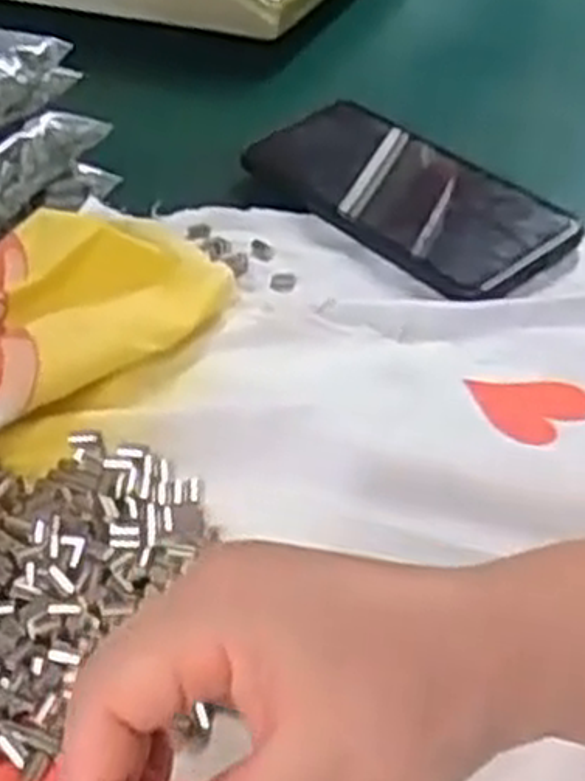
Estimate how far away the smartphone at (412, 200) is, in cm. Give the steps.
Edges: (276, 130), (540, 273)
Physical span across the line of sight ≈ 14.6 cm
Span in pixels = √((540 - 276)² + (273 - 130)²) = 300 px
Focal length ≈ 1160 px
Depth = focal length × physical span / span in pixels = 1160 × 14.6 / 300 = 56.5 cm
